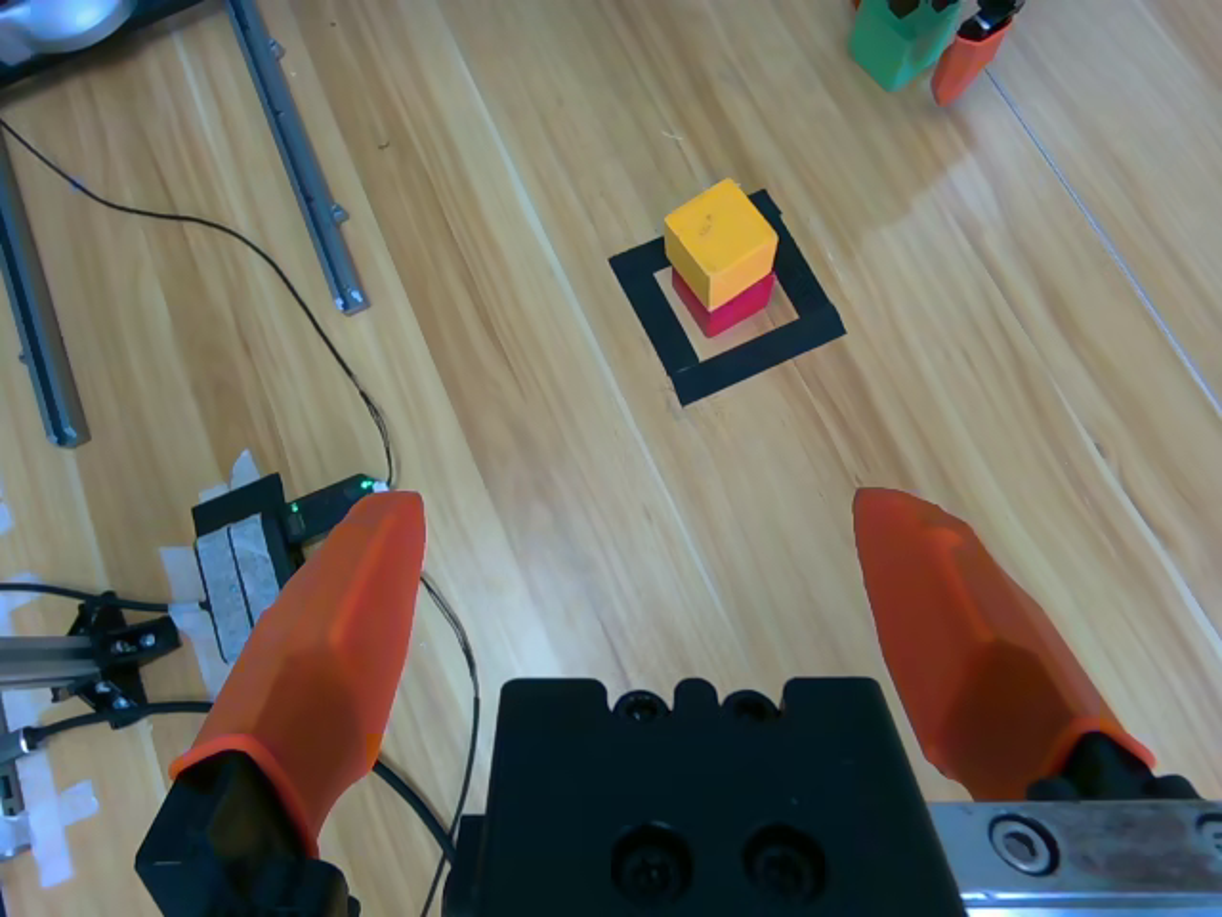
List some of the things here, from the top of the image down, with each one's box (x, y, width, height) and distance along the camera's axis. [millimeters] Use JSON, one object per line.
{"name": "green block", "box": [850, 0, 110, 92], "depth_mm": 422}
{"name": "yellow cube", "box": [664, 180, 115, 131], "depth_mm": 357}
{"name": "red cube", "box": [672, 269, 103, 69], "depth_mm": 407}
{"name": "metal rail", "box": [0, 636, 99, 54], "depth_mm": 349}
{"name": "metal rail", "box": [930, 800, 292, 117], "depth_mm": 72}

